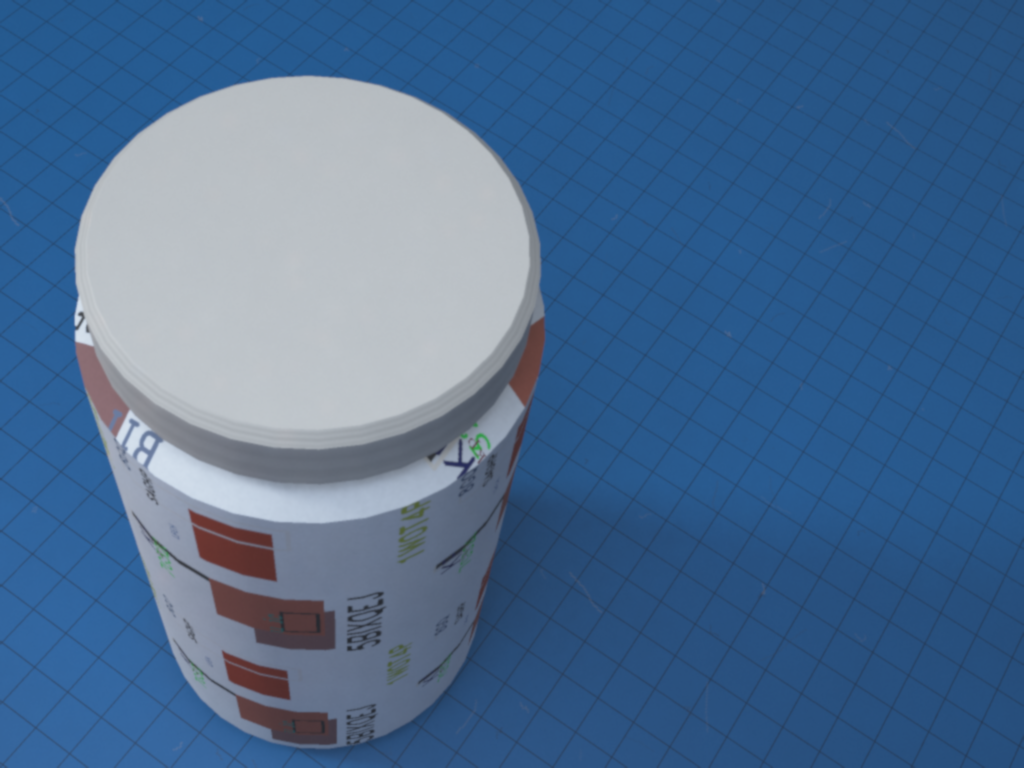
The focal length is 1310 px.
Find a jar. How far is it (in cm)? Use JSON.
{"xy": [312, 391], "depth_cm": 18.5}
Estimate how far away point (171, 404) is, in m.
0.18
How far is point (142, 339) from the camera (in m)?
0.19
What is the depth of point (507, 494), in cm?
24.8
